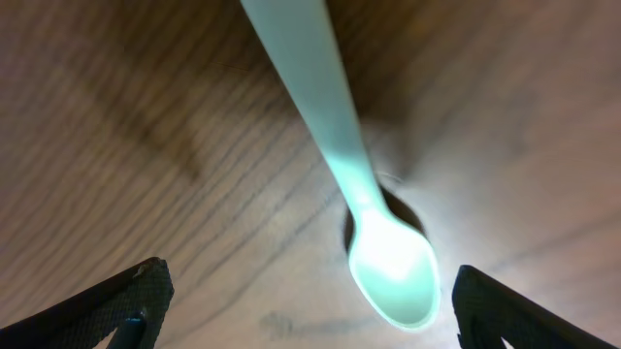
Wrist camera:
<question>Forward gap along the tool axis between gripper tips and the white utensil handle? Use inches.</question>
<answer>Approximately 1.3 inches</answer>
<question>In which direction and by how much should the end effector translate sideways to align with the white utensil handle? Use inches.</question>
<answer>Left by 0.2 inches</answer>
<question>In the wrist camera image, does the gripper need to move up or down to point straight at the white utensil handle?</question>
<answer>Up</answer>
